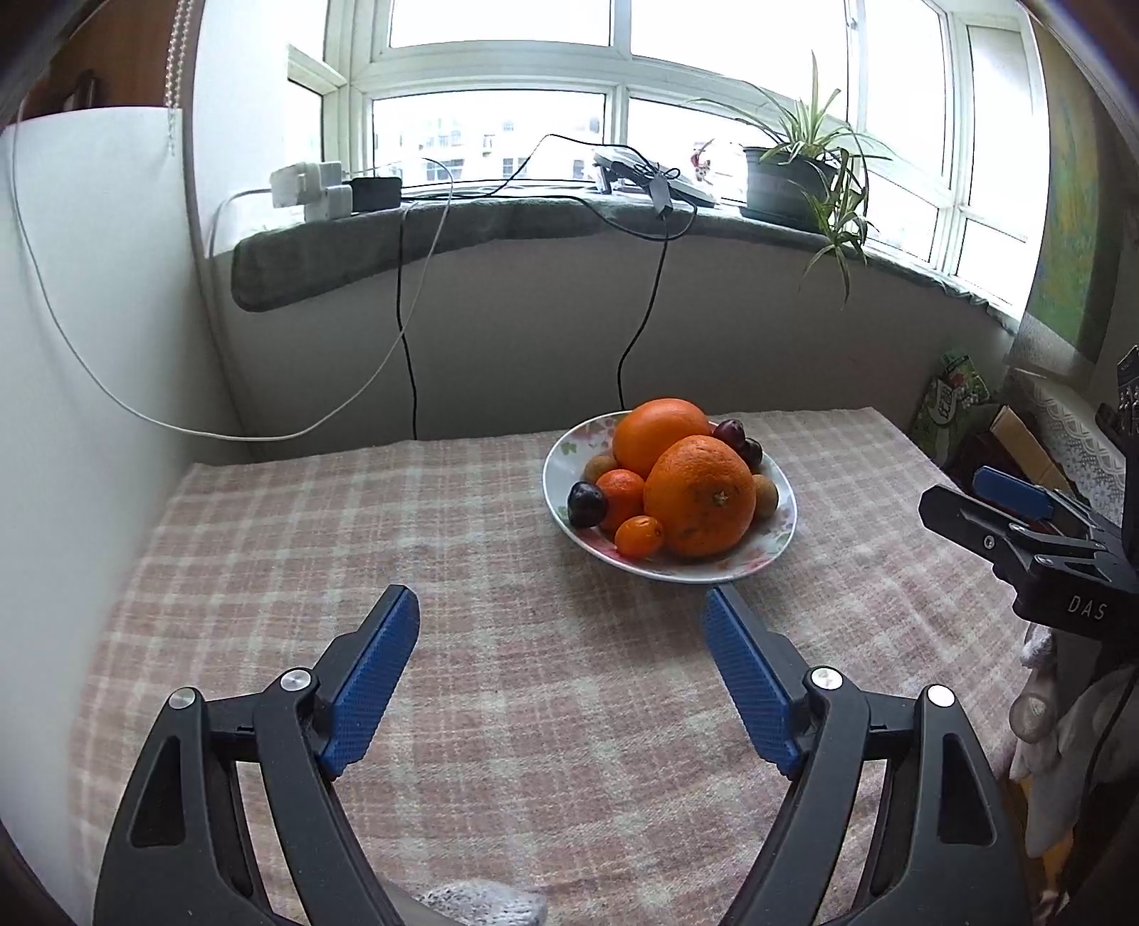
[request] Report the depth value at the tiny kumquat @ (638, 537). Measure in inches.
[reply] Approx. 9.4 in.
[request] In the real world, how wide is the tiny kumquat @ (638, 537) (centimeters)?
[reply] Approx. 2.8 cm.
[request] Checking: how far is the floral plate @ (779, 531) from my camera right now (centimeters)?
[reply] Approx. 26.2 cm.
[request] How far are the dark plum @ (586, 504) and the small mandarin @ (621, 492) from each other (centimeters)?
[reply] Approx. 2.9 cm.
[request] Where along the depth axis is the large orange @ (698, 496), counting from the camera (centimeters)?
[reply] Approx. 23.6 cm.
